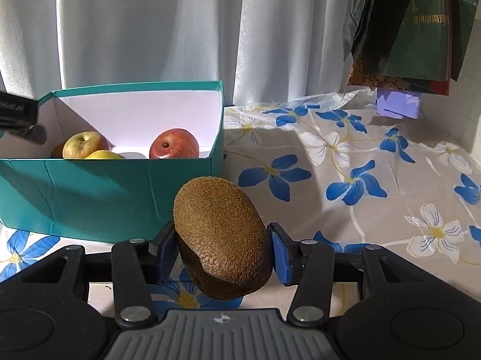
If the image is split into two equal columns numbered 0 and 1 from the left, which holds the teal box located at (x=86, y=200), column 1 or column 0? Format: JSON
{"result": "column 0"}
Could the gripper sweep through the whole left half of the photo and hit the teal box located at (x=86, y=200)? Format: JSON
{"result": "yes"}
